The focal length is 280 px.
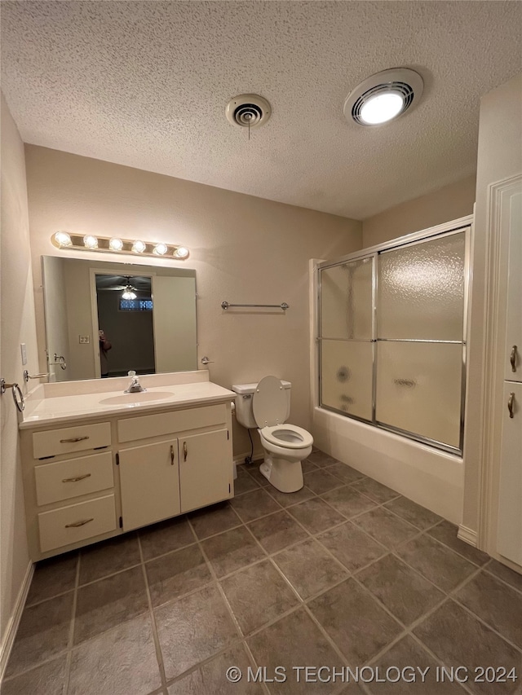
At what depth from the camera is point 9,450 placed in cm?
120

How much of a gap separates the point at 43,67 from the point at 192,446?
201 cm

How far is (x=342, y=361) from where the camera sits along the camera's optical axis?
275cm

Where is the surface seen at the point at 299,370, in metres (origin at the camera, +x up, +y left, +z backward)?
(-0.24, -0.40, -2.88)

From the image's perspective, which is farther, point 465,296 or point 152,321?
point 152,321

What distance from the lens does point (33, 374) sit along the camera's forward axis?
5.44ft

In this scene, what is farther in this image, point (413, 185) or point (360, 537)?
point (413, 185)

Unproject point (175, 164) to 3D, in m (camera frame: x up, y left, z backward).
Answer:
(1.31, 0.61, -1.99)

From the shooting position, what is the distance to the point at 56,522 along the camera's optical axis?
144 cm

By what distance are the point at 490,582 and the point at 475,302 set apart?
138cm

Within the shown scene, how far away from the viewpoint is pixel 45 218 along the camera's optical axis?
179 centimetres

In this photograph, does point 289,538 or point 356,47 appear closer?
point 356,47

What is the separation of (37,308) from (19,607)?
5.06 ft

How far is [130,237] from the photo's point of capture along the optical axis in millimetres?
2066

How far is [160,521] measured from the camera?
5.67 ft

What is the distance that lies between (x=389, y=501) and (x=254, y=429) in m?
1.24

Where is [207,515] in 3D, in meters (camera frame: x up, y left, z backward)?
(-1.14, 0.36, -1.88)

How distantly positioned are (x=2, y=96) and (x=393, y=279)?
101 inches

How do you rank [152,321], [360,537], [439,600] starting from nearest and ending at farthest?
1. [439,600]
2. [360,537]
3. [152,321]

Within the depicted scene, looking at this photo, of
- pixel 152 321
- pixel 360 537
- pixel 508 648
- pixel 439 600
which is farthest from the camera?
pixel 152 321

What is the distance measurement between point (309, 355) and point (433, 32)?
7.46 feet

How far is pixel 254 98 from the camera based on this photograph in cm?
141

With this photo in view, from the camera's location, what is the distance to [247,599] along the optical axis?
128 cm
